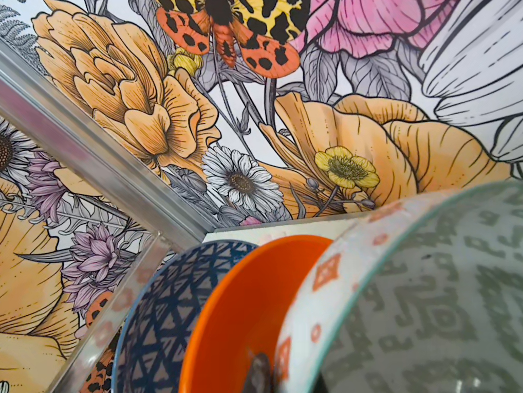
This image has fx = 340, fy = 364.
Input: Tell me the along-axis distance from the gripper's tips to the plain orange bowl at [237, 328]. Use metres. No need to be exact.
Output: 0.03 m
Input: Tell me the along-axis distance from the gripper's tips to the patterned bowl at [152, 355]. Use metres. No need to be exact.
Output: 0.04 m
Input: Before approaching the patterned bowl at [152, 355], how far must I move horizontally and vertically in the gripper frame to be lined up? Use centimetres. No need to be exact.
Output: left 6 cm, down 5 cm
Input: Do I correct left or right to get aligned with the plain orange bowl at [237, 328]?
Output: left
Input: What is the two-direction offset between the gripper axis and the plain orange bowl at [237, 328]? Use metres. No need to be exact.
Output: left 0.02 m, down 0.02 m
